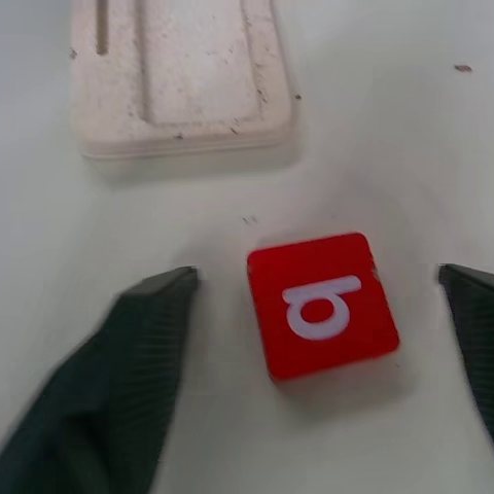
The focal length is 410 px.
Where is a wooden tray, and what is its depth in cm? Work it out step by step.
Pixel: (178, 76)
Edges: (72, 79), (287, 79)
Size in pixels = 287 - 72 = 215 px
True size ≈ 5.9 cm
Distance from the camera = focal length · true size / size in pixels = 410 · 5.9 / 215 = 11.3 cm
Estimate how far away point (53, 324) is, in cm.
9.7
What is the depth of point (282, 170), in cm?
11.8
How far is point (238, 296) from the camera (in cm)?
10.4
